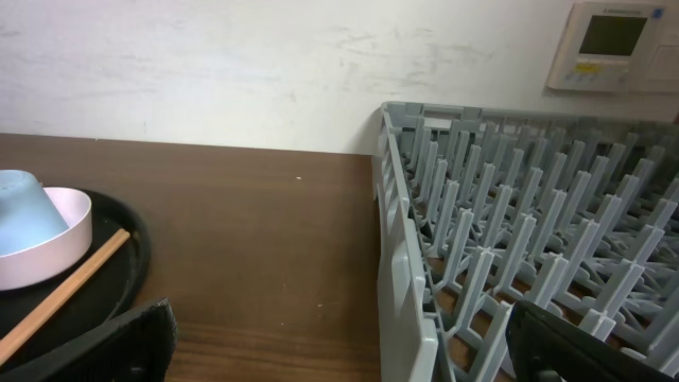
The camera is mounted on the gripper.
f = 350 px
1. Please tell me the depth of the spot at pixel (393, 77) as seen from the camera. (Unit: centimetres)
56.2
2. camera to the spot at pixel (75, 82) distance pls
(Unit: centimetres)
57.4
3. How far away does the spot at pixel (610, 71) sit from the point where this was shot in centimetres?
54.3
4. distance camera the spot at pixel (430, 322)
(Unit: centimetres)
17.6
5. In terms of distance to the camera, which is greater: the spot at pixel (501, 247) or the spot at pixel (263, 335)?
spot at pixel (501, 247)
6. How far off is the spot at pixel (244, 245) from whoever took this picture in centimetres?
38.7
